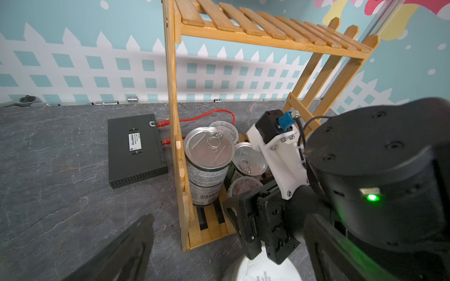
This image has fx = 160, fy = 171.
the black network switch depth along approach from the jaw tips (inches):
8.7
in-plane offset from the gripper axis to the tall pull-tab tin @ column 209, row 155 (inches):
left by 1.0 and down by 1.3
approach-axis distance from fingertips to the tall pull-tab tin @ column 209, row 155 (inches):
4.7
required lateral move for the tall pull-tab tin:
left
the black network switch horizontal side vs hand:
left
